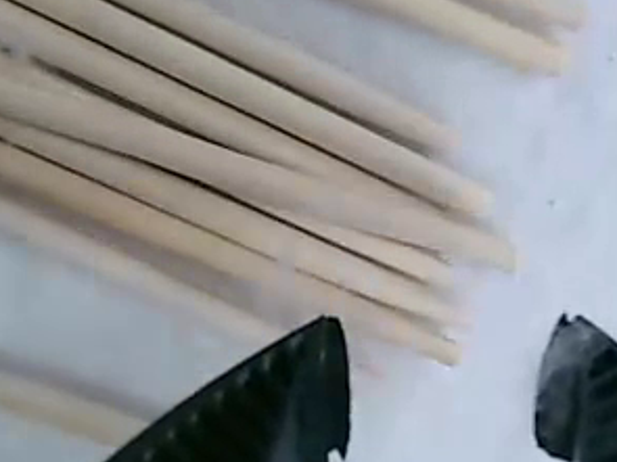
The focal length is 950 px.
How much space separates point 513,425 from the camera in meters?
0.172

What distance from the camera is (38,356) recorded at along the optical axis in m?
0.163

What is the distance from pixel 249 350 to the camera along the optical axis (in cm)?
16.5

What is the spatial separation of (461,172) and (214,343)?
0.170 feet

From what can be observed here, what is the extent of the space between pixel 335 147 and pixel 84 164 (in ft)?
0.134

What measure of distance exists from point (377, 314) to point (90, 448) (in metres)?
0.054

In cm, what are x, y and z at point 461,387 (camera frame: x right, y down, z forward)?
(2.8, 2.8, 17.0)

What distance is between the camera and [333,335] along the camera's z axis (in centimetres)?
13.5

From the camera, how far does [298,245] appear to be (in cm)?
16.2

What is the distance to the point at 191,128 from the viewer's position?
158 millimetres

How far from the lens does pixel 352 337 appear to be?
0.166 meters

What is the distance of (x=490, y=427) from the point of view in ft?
0.562

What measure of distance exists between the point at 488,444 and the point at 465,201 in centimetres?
4.5

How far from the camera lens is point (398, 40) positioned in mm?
158

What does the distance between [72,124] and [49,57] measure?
11mm

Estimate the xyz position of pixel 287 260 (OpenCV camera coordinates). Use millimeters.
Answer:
(-4, 5, 162)

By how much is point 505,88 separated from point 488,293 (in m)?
0.036

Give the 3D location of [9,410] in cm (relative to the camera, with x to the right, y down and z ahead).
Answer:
(-5.0, 3.0, 16.4)
